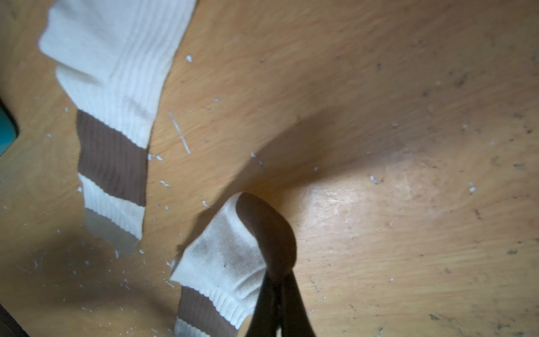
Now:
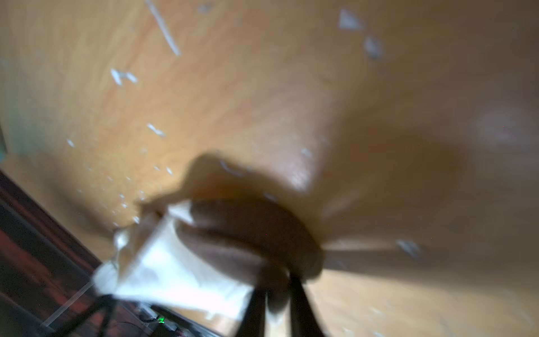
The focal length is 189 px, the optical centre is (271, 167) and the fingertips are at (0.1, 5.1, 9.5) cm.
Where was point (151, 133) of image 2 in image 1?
[161, 186]
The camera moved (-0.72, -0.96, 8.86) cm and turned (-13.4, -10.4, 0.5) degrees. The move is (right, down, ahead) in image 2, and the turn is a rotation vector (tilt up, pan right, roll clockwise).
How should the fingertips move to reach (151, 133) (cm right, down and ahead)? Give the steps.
In image 1: (161, 186)
Lens distortion: small
Corrected for the turn = (161, 186) rotated by (13.4, 10.4, -0.5) degrees = (203, 142)
Parallax in x = 203 - 151 = 52 px
Pixels from centre = 203 - 271 = -68 px
Depth = (focal length * move right - pixels from centre * move ahead) / parallax = (189 * (-0.72) - (-68) * 8.86) / 52 = (-136.08 - (-602.48)) / 52 = 466.4 / 52 = 9.0 cm
Right of the camera: about -5.8 cm
Down from the camera: about -1.5 cm
From the fingertips = (right, down, depth) - fingertips = (-5.8, -1.5, 9.0) - (0.1, 5.1, 9.5) = (-5.9, -6.6, -0.5) cm
Between the fingers? no
